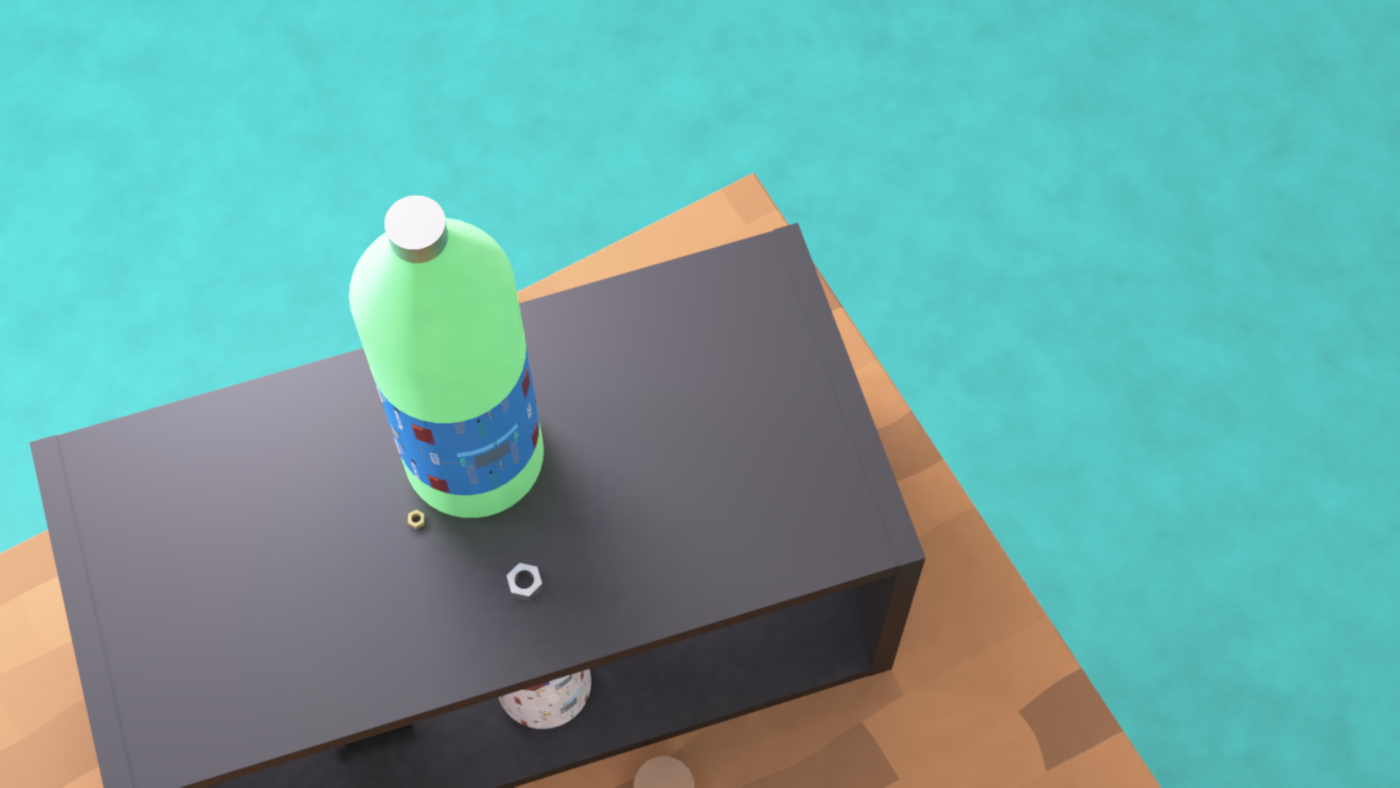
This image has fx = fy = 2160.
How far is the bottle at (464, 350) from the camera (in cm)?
117.7
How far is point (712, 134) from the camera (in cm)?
253.4
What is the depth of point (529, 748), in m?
1.525
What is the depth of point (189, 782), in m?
1.280
